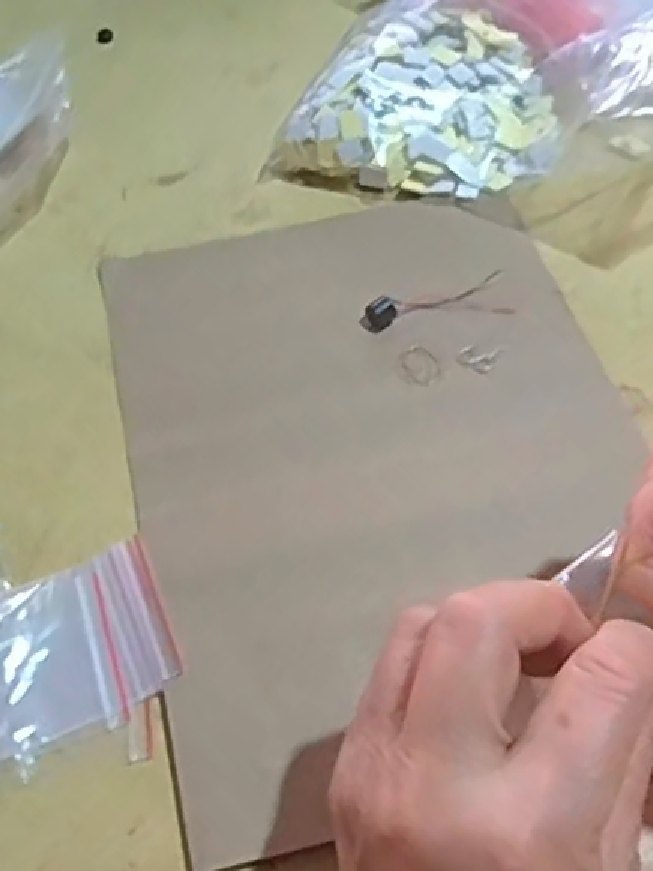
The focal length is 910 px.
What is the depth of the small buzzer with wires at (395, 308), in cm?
40.7
